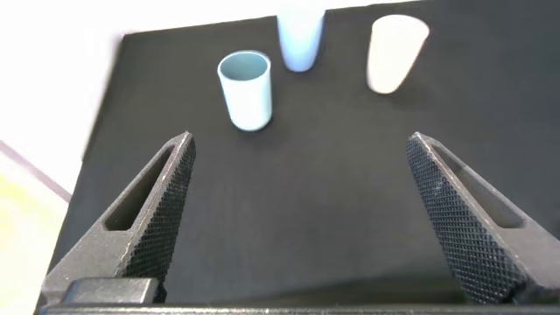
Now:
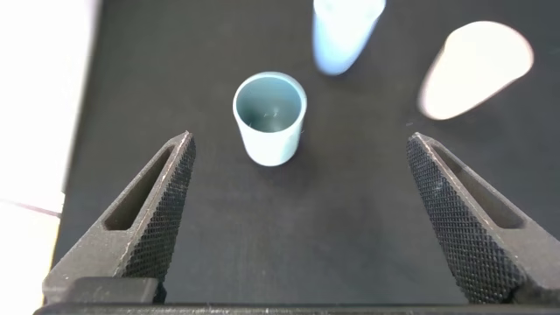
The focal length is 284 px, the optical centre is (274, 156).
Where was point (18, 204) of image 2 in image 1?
[48, 160]
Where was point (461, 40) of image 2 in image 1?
[382, 25]
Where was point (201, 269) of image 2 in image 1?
[194, 204]
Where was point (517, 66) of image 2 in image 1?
[422, 35]
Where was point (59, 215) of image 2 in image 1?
[77, 176]
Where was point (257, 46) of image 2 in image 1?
hidden
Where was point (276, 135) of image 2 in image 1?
[249, 83]
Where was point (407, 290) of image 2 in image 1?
[367, 207]
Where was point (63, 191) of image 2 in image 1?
[82, 159]
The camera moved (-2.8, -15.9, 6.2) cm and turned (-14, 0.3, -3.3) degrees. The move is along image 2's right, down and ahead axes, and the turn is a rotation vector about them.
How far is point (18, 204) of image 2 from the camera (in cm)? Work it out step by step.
Same point in image 1: (48, 160)
Lens distortion: small
With the camera's turn undone = (48, 160) rotated by (14, -0.3, 3.3) degrees = (40, 76)
Parallax in y = 76 - 204 = -128 px
Pixels from centre = 76 - 156 = -80 px
Depth = (focal length · move down - pixels from centre · move ahead) / parallax = (284 · (-15.9) - (-80) · 6.2) / (-128) = (-4515.6 - (-496)) / (-128) = -4019.6 / (-128) = 31.4 cm
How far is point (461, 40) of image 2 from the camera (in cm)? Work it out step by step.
Same point in image 1: (382, 25)
Lens distortion: small
With the camera's turn undone = (382, 25) rotated by (14, -0.3, 3.3) degrees = (408, -63)
Parallax in y = -63 - 40 = -103 px
Pixels from centre = -63 - 156 = -219 px
Depth = (focal length · move down - pixels from centre · move ahead) / parallax = (284 · (-15.9) - (-219) · 6.2) / (-103) = (-4515.6 - (-1357.8)) / (-103) = -3157.8 / (-103) = 30.7 cm
